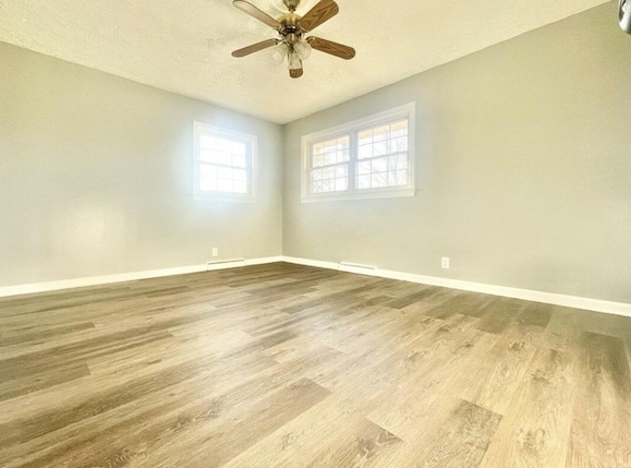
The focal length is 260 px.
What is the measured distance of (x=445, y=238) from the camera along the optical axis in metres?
3.05

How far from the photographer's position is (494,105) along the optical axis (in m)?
2.66

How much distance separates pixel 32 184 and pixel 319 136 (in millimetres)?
3686

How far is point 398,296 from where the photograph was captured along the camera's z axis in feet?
8.75

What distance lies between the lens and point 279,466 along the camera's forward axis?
2.69 ft

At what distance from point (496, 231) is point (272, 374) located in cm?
260

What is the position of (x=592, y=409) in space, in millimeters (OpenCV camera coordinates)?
(1116, 703, 1070)

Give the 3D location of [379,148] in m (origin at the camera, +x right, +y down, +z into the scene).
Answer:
(0.92, -1.23, 3.69)

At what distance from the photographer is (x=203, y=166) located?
4.09 meters

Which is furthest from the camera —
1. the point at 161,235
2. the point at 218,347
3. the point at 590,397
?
the point at 161,235

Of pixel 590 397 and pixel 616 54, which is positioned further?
pixel 616 54

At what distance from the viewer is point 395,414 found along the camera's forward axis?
105 centimetres

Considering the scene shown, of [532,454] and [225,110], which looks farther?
[225,110]

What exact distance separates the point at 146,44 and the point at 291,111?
2.20 meters

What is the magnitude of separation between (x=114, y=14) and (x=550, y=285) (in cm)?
462

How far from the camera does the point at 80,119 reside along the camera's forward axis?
3030 millimetres

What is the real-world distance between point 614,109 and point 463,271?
6.02 ft

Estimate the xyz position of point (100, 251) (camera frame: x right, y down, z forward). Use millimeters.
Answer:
(-2609, 202, 3224)

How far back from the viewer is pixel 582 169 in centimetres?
222

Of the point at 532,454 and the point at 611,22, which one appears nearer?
the point at 532,454

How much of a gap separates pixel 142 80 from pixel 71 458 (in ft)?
12.9

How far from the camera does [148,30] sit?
8.00 feet

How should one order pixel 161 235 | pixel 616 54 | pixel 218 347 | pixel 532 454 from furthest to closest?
pixel 161 235 > pixel 616 54 > pixel 218 347 > pixel 532 454
